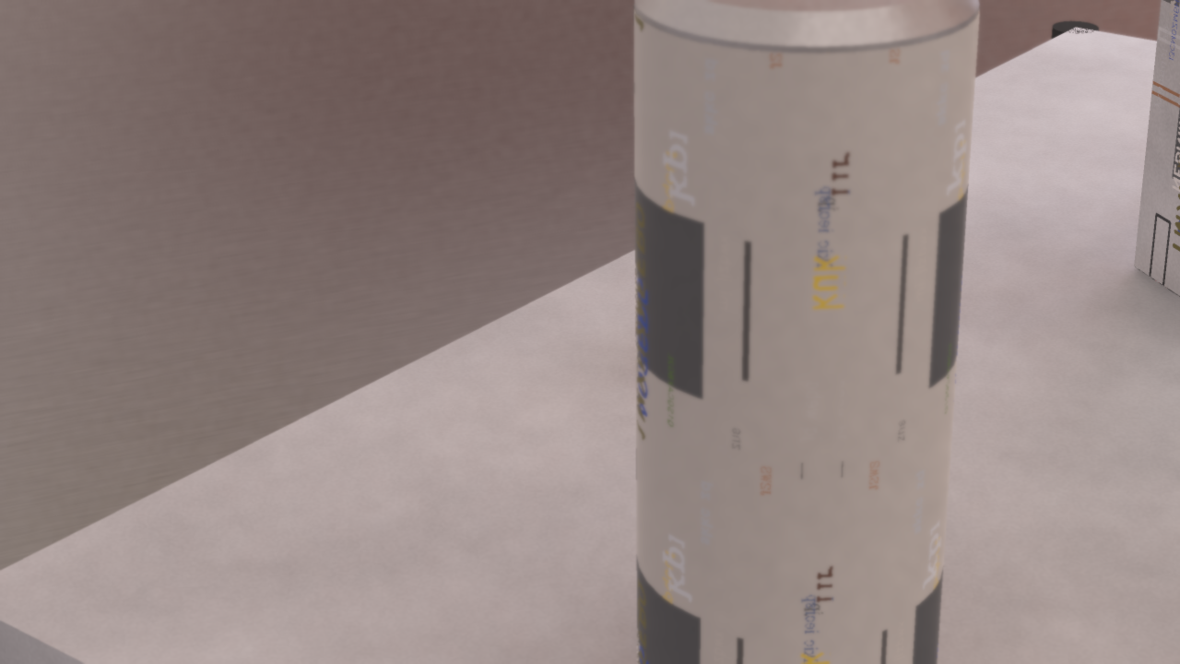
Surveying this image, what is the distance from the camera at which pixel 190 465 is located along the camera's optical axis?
1602 mm

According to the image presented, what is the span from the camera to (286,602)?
1.331 ft

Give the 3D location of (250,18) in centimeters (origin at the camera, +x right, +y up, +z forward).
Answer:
(-45.9, 42.2, 277.9)

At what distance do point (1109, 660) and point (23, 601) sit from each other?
0.210 m

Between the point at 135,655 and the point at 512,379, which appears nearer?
the point at 135,655

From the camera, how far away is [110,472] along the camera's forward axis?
5.227 feet

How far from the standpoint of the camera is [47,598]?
1.339ft

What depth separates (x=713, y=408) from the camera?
1.061 ft

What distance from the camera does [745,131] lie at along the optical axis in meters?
0.302

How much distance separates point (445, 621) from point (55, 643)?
0.074m

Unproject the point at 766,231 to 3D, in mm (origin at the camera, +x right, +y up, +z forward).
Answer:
(26, 15, 308)

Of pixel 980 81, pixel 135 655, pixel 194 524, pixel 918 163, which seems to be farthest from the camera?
pixel 980 81

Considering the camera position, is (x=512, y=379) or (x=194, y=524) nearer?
(x=194, y=524)

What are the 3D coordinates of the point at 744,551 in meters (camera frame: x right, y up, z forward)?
(0.025, -0.035, 0.331)

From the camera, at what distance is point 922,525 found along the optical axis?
0.337 meters

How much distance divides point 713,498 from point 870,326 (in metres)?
0.039

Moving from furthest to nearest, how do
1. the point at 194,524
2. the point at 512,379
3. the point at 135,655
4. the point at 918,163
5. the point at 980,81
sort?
1. the point at 980,81
2. the point at 512,379
3. the point at 194,524
4. the point at 135,655
5. the point at 918,163

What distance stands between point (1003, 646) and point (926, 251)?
10.6cm

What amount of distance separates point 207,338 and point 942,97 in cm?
156.5

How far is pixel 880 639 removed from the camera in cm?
34.0

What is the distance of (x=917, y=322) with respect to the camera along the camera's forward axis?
31.9cm

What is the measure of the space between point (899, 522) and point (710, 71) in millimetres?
82

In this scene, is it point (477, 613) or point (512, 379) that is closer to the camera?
point (477, 613)
